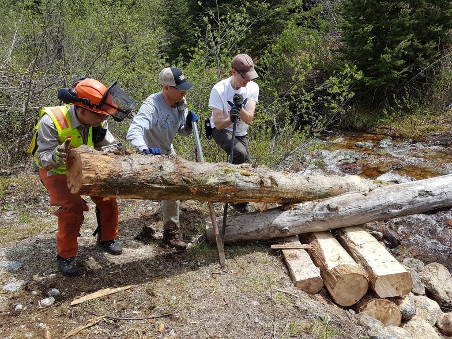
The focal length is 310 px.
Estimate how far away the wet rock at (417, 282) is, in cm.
339.5
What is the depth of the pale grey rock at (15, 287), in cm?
274.2
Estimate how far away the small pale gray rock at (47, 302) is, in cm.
258.4
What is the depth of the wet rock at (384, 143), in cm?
837.5
